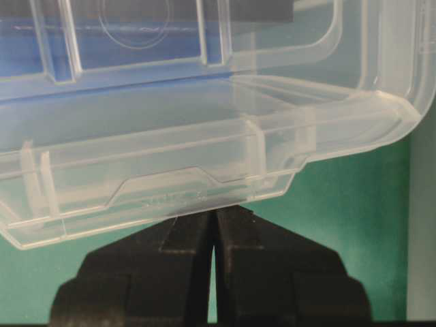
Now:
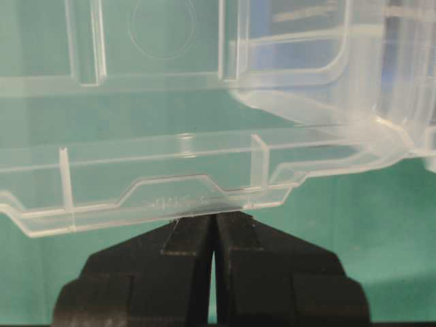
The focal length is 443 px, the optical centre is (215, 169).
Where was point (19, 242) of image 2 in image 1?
out of view
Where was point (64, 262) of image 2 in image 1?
out of view
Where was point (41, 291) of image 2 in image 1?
out of view
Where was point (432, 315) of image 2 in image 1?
out of view
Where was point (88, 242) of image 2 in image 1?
out of view
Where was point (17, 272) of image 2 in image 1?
out of view
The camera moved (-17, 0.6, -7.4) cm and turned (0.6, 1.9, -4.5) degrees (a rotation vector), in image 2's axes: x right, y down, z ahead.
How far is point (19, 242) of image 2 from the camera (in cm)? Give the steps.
In image 1: out of view, so can't triangulate
Estimated depth ≈ 32.0 cm
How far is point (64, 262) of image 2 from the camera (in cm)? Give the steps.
In image 1: out of view, so can't triangulate
Estimated depth ≈ 33.2 cm
